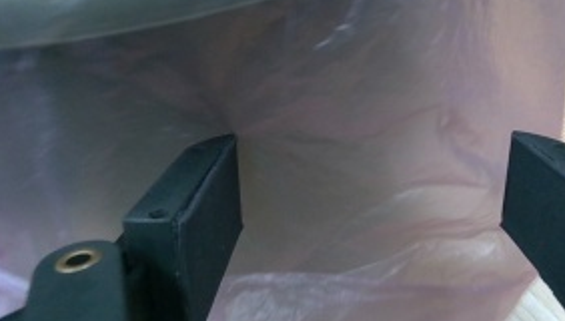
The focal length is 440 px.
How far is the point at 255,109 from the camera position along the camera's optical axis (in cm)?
10.3

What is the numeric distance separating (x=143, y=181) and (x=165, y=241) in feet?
0.152

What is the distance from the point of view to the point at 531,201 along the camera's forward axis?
86 mm

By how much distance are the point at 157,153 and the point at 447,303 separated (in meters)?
0.156

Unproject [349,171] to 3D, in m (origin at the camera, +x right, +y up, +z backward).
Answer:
(0.021, -0.003, -0.134)

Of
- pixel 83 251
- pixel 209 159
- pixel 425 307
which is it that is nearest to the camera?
pixel 83 251

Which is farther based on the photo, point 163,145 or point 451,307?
point 451,307

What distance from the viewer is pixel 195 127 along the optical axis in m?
0.103

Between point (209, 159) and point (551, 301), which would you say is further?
point (551, 301)

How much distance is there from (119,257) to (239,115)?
0.148ft

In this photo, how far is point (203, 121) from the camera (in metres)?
0.102

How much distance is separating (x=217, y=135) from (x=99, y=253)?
4.4 cm

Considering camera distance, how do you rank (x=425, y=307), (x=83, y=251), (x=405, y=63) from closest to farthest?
(x=83, y=251) < (x=405, y=63) < (x=425, y=307)

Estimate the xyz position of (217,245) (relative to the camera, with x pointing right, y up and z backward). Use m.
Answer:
(-0.012, -0.016, -0.087)

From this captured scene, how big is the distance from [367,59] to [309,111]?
22 mm

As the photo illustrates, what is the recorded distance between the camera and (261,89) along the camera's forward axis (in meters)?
0.098

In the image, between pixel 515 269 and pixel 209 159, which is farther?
pixel 515 269

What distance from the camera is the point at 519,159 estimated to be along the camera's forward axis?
0.292ft

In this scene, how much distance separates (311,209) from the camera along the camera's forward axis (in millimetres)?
142

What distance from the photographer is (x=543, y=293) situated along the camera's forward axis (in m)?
0.210

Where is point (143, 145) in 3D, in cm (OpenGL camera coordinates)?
(-3.1, 0.4, -10.4)

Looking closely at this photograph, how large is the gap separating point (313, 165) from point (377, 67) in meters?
0.034

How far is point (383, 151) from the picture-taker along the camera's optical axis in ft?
0.440
